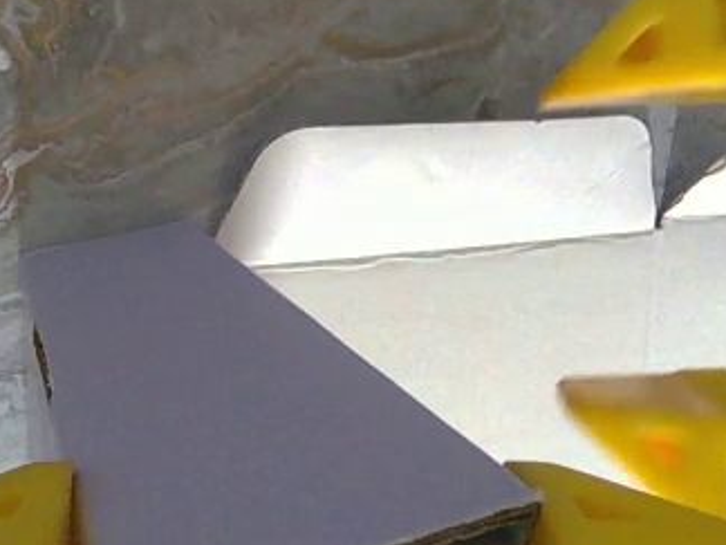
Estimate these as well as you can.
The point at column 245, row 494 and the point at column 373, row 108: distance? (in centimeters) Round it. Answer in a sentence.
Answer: They're about 15 centimetres apart.
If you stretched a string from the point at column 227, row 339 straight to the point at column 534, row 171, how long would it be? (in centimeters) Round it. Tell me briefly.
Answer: ~14 centimetres
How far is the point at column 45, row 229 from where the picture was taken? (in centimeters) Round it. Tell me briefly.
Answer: About 19 centimetres.
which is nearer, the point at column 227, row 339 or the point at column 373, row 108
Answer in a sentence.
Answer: The point at column 227, row 339 sits closer.
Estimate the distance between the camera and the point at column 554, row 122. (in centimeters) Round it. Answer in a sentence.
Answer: It's roughly 25 centimetres from the lens.
